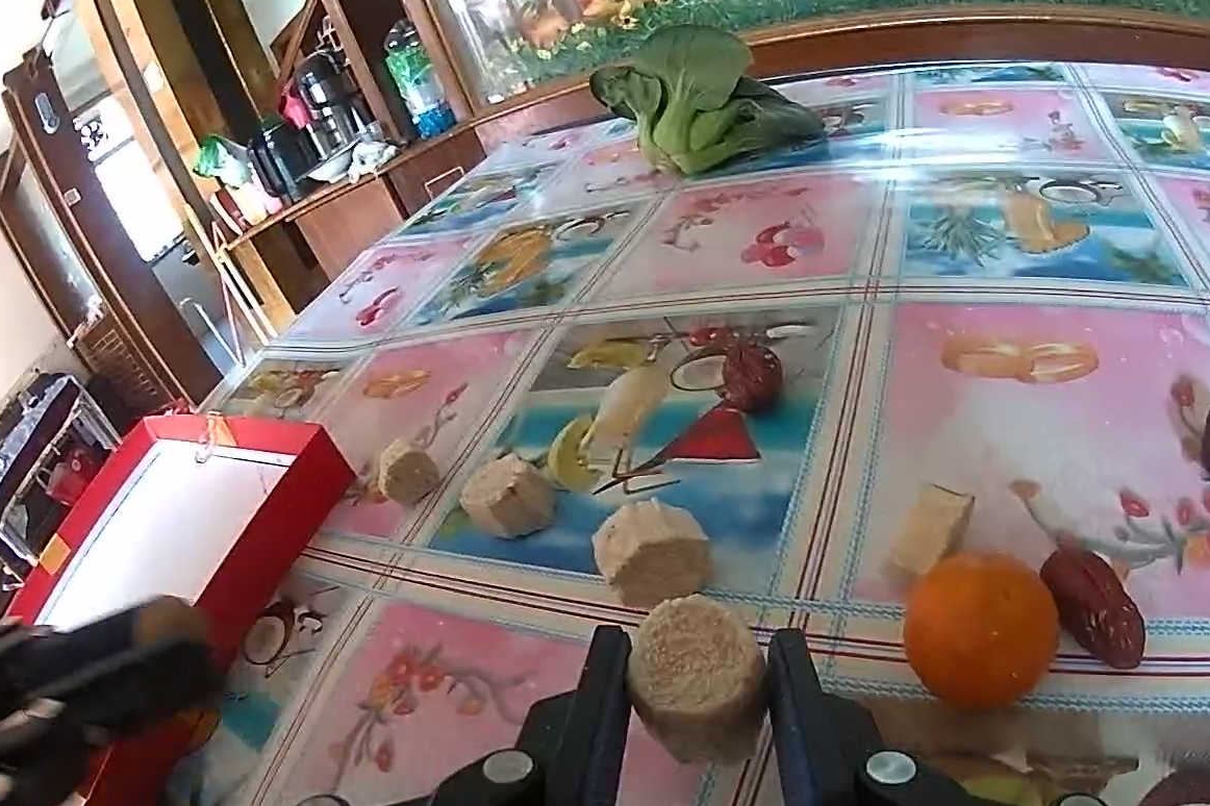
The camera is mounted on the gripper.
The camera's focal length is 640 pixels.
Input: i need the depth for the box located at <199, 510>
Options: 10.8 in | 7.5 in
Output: 10.8 in
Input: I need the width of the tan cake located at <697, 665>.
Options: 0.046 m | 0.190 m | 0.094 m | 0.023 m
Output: 0.023 m
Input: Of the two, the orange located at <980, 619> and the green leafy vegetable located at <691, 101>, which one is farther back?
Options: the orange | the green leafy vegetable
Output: the green leafy vegetable
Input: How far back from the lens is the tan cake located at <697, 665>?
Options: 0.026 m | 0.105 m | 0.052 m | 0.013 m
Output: 0.105 m
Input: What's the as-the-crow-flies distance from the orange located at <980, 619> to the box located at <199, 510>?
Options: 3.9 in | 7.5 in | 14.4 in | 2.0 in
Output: 14.4 in
